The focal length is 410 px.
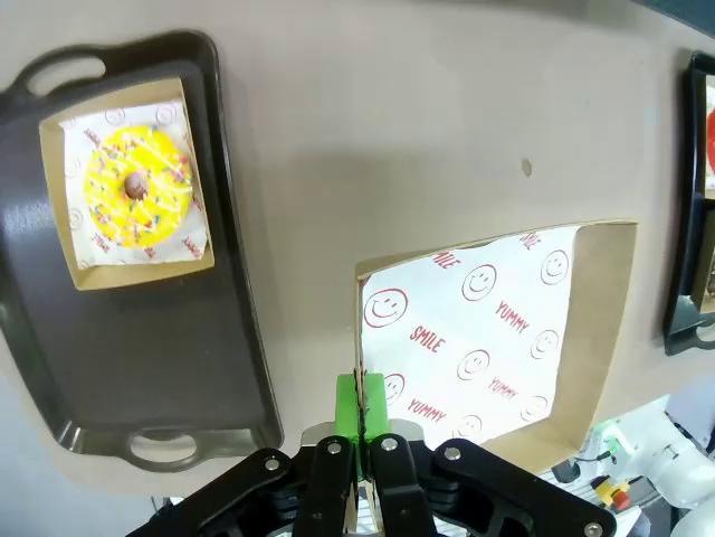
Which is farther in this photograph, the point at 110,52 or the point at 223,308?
the point at 223,308

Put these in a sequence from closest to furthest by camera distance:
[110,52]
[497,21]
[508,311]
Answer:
[508,311] → [110,52] → [497,21]

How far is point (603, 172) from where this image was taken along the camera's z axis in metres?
0.34

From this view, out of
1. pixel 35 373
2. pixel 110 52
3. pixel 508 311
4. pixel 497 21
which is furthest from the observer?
pixel 35 373

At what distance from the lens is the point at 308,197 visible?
32.3cm

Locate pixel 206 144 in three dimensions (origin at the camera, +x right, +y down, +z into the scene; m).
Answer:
(-0.119, -0.102, 0.293)

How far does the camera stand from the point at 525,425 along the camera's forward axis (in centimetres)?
18.2

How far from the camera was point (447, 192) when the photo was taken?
0.34 meters

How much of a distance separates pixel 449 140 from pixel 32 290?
0.42 m

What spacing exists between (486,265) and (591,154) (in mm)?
290

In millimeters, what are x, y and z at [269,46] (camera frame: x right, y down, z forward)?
(-68, -177, 277)

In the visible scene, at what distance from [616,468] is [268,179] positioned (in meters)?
0.89

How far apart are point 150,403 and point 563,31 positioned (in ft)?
1.80

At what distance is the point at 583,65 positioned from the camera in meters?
0.31

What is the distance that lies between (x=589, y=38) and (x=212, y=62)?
33.9 cm

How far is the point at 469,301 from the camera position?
144mm

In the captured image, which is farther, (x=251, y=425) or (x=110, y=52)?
(x=251, y=425)

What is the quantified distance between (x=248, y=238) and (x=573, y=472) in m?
0.78

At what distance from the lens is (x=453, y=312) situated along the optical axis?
0.14 meters

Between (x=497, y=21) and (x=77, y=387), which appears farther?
(x=77, y=387)

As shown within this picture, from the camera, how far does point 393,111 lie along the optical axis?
0.31 meters

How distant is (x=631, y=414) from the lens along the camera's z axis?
0.66 metres

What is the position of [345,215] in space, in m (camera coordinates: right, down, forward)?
(-0.009, -0.049, 0.333)
